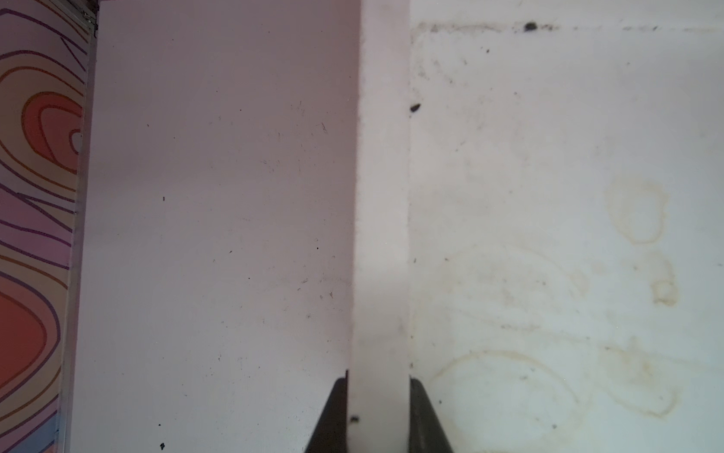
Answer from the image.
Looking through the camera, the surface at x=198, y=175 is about 37.9 cm away.
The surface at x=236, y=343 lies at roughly 33.7 cm from the camera.
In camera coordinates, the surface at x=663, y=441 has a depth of 10.2 cm.
